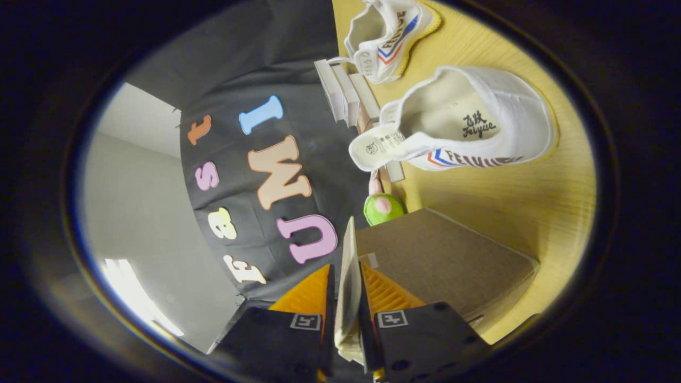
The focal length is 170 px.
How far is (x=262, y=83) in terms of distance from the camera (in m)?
0.826

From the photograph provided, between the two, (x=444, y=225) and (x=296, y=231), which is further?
(x=296, y=231)

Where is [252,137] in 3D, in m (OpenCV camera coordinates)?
(-0.525, -0.379, 0.912)

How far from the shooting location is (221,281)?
111.1cm

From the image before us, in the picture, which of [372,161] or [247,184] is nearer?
[372,161]

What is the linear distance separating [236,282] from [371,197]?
4.568ft

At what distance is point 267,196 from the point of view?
95.5 cm

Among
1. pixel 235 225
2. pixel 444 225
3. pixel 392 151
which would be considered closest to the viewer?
pixel 392 151

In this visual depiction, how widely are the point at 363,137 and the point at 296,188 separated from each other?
0.783 meters

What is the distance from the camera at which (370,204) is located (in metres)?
0.500

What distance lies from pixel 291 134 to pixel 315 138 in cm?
14.6

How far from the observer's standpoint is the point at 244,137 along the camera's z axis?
0.914 meters

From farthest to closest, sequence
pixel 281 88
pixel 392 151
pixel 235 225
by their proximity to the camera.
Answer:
pixel 235 225, pixel 281 88, pixel 392 151

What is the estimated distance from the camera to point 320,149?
90.1 cm

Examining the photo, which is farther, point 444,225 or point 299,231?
point 299,231

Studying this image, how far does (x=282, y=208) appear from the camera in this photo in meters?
0.958

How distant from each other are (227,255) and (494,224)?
1.461m

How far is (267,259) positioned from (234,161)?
75.5 centimetres

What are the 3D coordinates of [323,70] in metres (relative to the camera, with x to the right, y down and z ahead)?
(-0.054, -0.414, 0.400)

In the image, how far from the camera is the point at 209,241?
3.416 feet

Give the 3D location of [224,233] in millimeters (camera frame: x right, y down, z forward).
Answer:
(-825, 331, 1012)

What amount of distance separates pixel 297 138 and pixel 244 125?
0.384 metres

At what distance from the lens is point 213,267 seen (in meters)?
1.098
